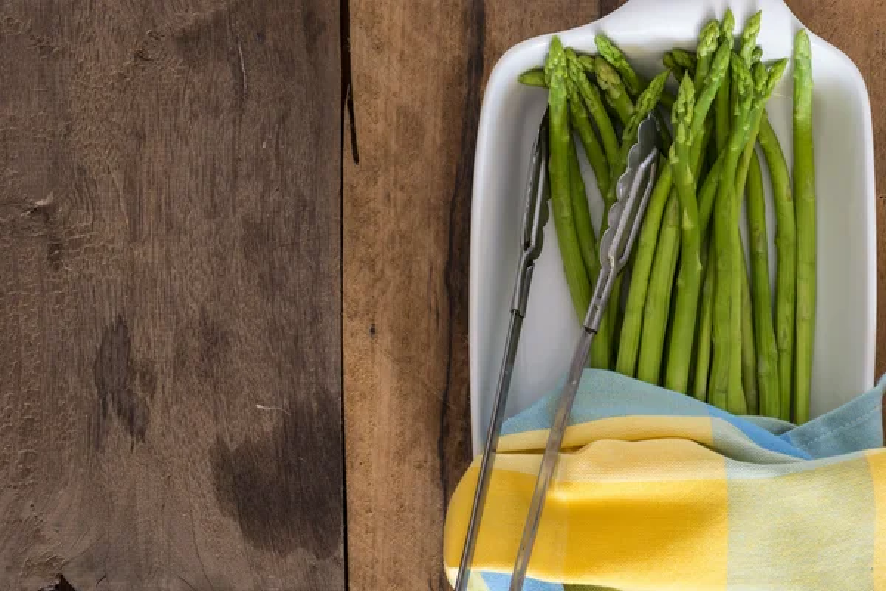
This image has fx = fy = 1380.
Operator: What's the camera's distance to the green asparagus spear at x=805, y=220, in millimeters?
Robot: Its depth is about 637 mm.
